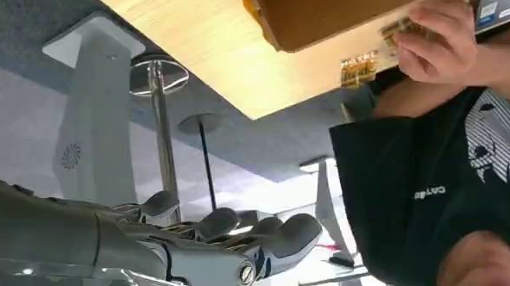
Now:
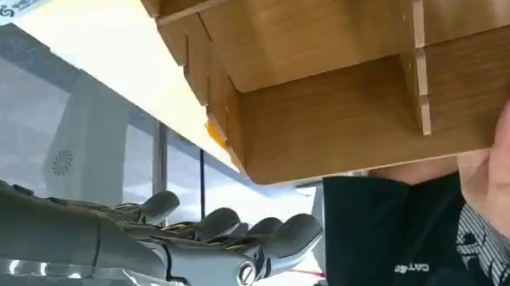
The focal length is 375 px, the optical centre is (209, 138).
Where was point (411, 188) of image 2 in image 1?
[414, 120]
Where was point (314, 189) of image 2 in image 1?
[317, 167]
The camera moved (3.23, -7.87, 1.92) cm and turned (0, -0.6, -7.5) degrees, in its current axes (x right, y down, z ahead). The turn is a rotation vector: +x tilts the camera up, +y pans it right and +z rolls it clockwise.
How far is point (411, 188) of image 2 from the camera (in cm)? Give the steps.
In image 1: (414, 120)
Lens distortion: small
Corrected for the turn = (414, 120) rotated by (0, 0.6, 7.5) degrees = (420, 147)
Disparity in y = 147 - 188 = -41 px
Pixels from centre = 147 - 138 = 9 px
Depth = (focal length * move down - pixels from centre * move ahead) / disparity = (375 * (-7.87) - 9 * 1.92) / (-41) = (-2951.25 - 17.28) / (-41) = -2968.53 / (-41) = 72.4 cm
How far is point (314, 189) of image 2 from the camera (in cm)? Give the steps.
In image 1: (317, 167)
Lens distortion: small
Corrected for the turn = (317, 167) rotated by (0, 0.6, 7.5) degrees = (317, 181)
Disparity in y = 181 - 189 = -8 px, too small to triangulate
Depth by eye ~ 372.1 cm
